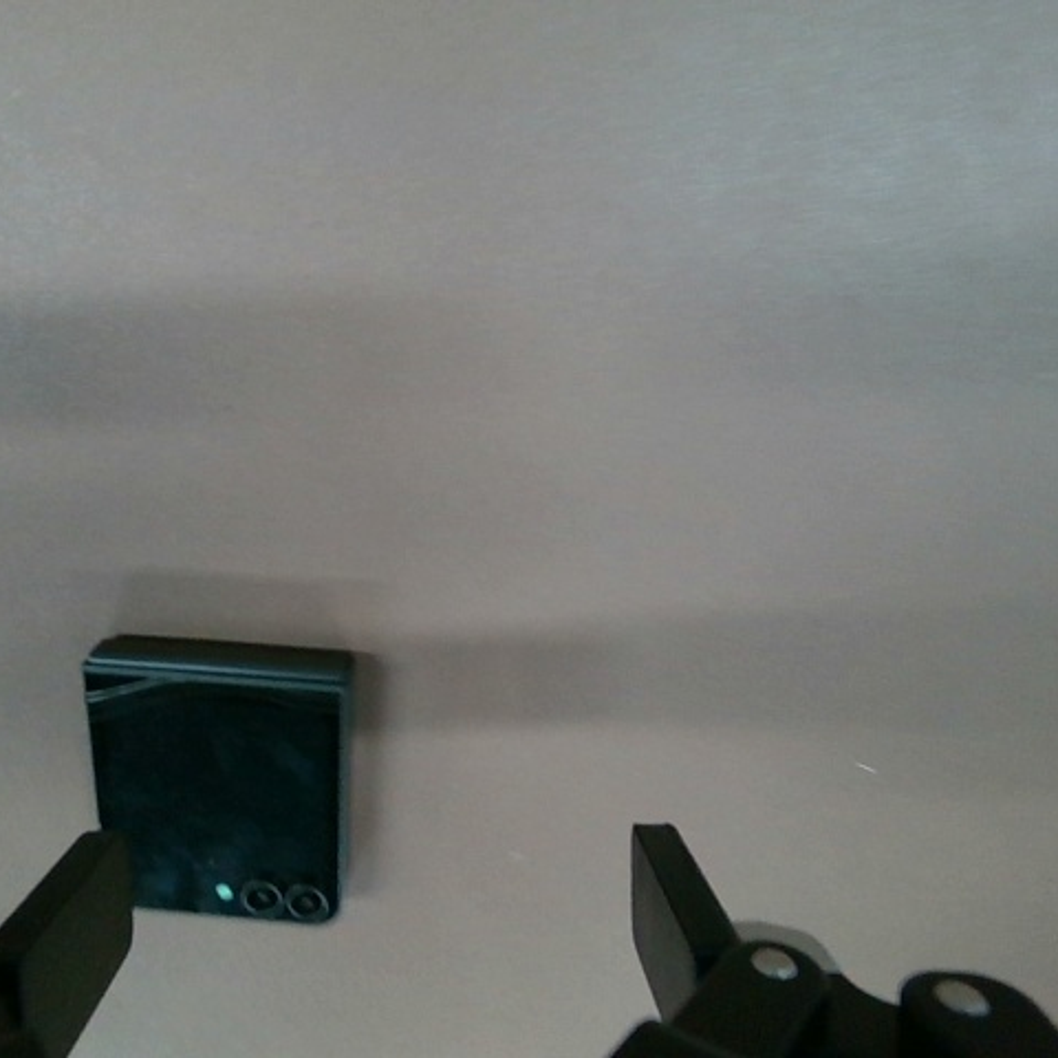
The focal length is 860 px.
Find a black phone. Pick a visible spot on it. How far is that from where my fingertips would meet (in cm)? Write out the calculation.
Where the fingertips would meet: at (381, 843), depth ≈ 16.4 cm
Black phone: at (219, 739), depth ≈ 22.4 cm
Ahead = object depth − fingertip depth = 22.4 − 16.4 = 6.0 cm
Right of the fingertips ≈ -4.6 cm
Down from the fingertips ≈ -0.5 cm
Straight-line distance = √(ahead² + right² + down²) = √(6.0² + (-4.6)² + (-0.5)²) = 7.6 cm
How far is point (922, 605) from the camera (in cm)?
22.0
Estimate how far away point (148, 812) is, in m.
0.232
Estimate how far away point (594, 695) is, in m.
0.234
